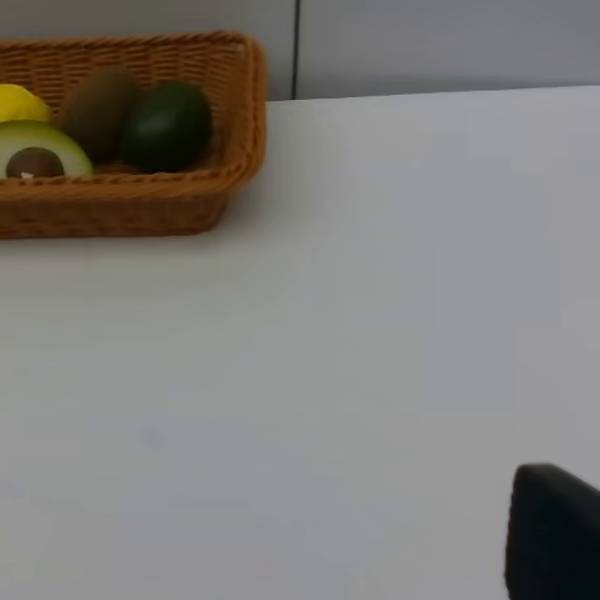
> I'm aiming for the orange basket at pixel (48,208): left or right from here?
Relative to the end effector, the orange basket at pixel (48,208) falls on the left.
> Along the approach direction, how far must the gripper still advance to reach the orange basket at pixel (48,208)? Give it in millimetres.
To be level with the orange basket at pixel (48,208), the gripper must still advance 413 millimetres.
